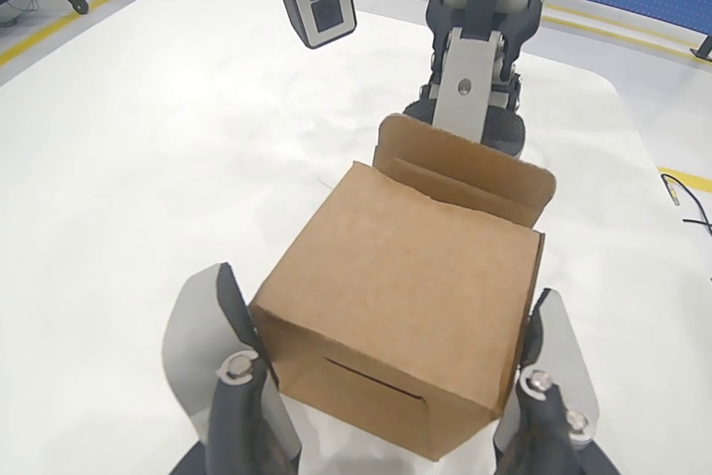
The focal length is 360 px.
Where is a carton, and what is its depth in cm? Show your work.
Location: (402, 283)
Endpoints: (301, 232), (522, 330)
Apparent span = √((522 − 301)² + (330 − 232)²) = 242 px
Actual span ≈ 7.7 cm
Depth = focal length × actual span ÷ apparent span = 360 × 7.7 ÷ 242 = 11.5 cm
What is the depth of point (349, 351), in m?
0.10
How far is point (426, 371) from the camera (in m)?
0.09
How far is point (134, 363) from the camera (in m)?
0.16
